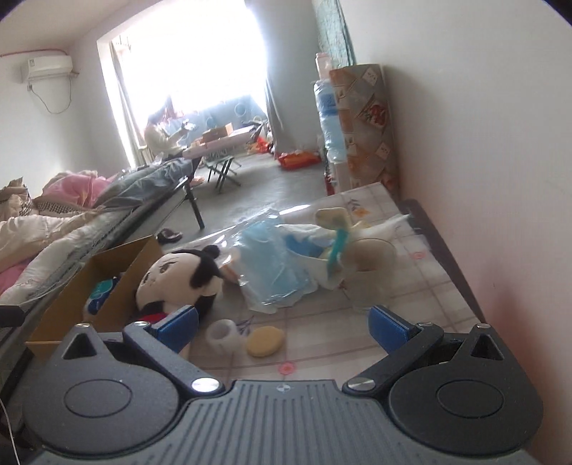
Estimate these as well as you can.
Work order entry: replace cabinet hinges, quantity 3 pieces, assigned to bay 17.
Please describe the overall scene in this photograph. The photograph shows a cluttered room with a bright window at the back and a pale wall on the right. A light, patterned surface holds an assortment of items, including a black-and-white plush toy, a light blue plastic bag and a roll of tape. Two dark gripper fingers are visible in the foreground, and rumpled bedding lies on the left.
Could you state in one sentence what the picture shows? The picture shows a two-fingered gripper facing various household items spread on a patterned surface in a lived-in room.
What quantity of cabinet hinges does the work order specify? 3 pieces
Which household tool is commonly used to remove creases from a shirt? A clothes iron
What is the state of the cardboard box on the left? It is open.
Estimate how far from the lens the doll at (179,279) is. approx. 34.8cm
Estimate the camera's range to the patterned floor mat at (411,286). approx. 35.3cm
